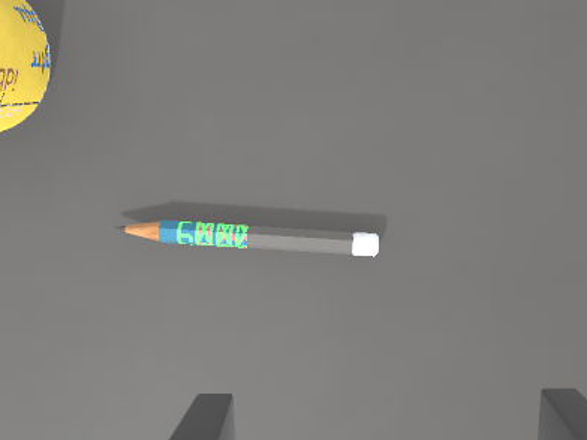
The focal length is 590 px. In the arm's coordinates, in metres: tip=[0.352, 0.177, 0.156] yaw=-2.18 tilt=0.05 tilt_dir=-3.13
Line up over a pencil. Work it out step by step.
Pencil: at (256, 237)
Going straight down, the gripper lands at: (351, 263)
Offset right in the image ≈ -0.034 m
Offset up in the image ≈ 0.013 m
Image right, in the arm's axes = (cos(yaw), sin(yaw)) = (cos(-2.18), sin(-2.18)) = (-0.572, -0.820)
Image up, in the arm's axes = (-sin(yaw), cos(yaw)) = (0.820, -0.572)
Move = offset right × image right + offset up × image up = -0.034 × (-0.572, -0.820) + 0.013 × (0.820, -0.572) = (0.030, 0.020) m
New position = tip + move = (0.352, 0.177) + (0.030, 0.020) = (0.382, 0.197) m
Length of the move = √(0.030² + 0.020²) = 0.036 m
Lined up before moving (within 0.02 m)? 0.036 ≥ 0.02, so no
